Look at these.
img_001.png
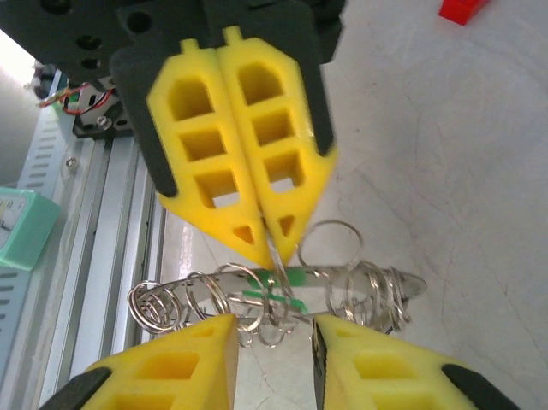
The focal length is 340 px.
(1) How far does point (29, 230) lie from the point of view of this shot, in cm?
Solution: around 26.7 centimeters
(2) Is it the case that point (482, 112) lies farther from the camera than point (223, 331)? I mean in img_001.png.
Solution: yes
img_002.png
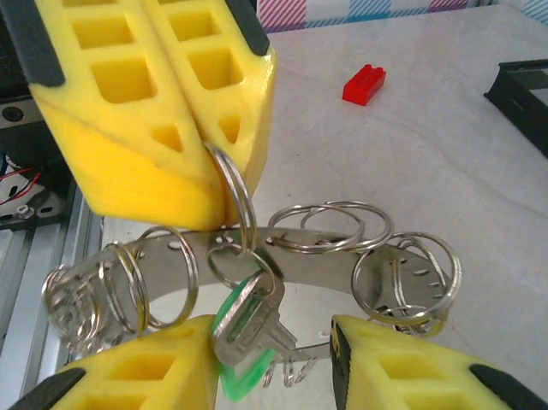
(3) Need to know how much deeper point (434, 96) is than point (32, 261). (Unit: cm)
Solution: around 14.9 centimeters
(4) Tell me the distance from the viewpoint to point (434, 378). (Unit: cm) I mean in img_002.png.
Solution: around 6.2 centimeters
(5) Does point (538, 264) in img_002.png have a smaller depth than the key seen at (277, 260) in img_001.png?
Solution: no
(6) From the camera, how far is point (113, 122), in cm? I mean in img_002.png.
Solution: around 6.0 centimeters
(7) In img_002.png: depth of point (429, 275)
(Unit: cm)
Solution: around 9.9 centimeters
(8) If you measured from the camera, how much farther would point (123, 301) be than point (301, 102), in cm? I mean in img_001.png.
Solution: around 17.4 centimeters
